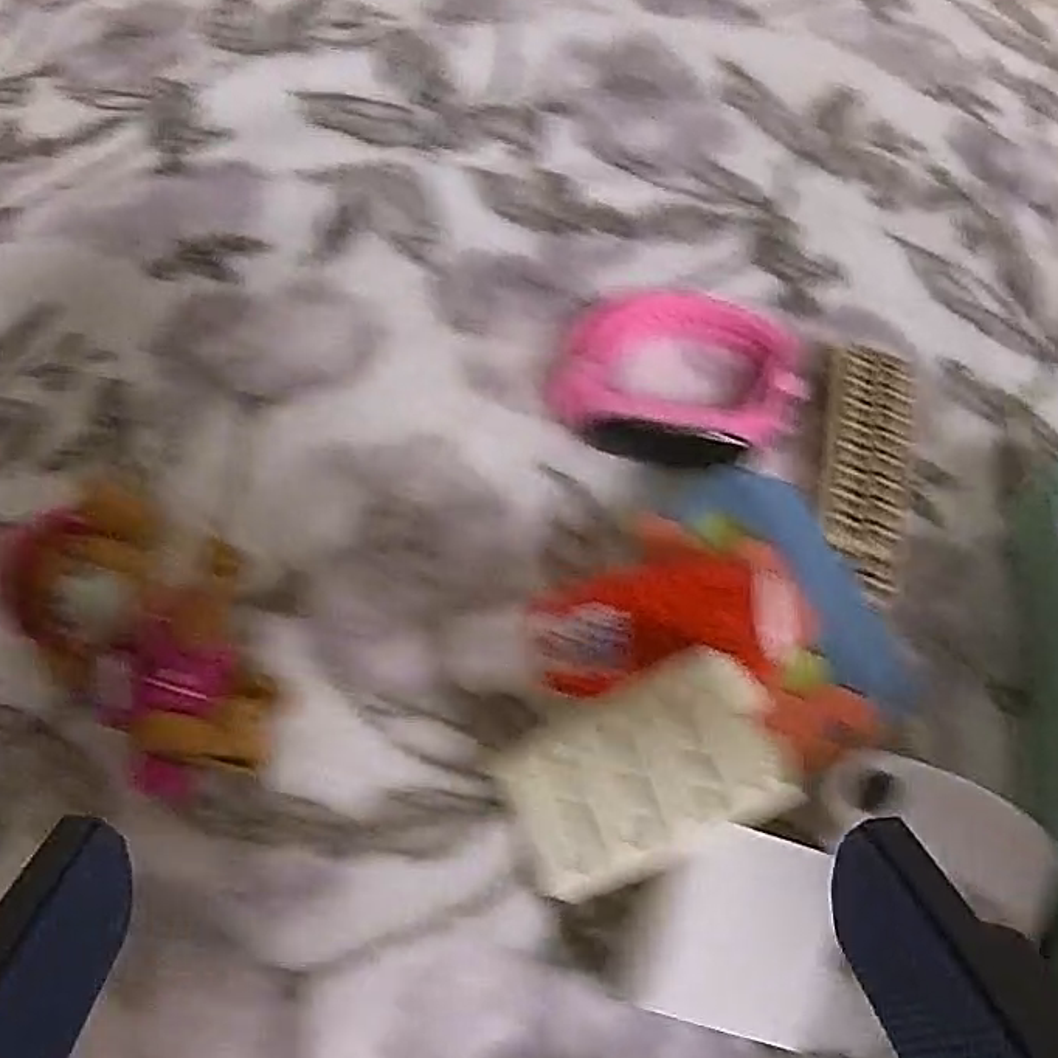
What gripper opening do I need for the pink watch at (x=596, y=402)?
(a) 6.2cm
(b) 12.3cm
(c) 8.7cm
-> a
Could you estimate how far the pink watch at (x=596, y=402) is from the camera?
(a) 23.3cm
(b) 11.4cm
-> a
